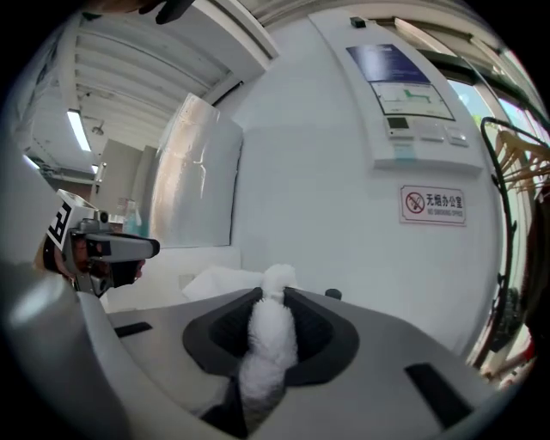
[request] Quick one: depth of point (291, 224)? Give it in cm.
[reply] 47.2 cm
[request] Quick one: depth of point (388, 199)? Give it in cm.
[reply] 31.9 cm
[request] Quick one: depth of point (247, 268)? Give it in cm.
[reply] 55.6 cm
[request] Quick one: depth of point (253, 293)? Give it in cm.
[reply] 9.5 cm
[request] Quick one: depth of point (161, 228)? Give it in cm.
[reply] 35.5 cm
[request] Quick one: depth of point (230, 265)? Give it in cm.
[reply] 52.6 cm
